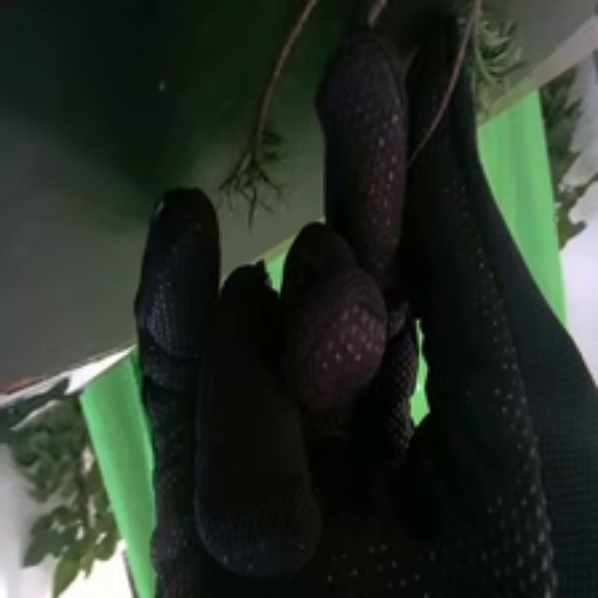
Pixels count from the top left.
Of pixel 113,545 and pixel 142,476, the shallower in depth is pixel 142,476.
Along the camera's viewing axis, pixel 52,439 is 8.1 ft out.
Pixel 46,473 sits 8.1 ft from the camera.
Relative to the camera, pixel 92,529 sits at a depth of 8.7 ft.
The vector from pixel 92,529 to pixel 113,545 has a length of 0.7 ft.
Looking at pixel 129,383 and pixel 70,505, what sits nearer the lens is pixel 129,383.
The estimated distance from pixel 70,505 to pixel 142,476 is 6.3 ft.
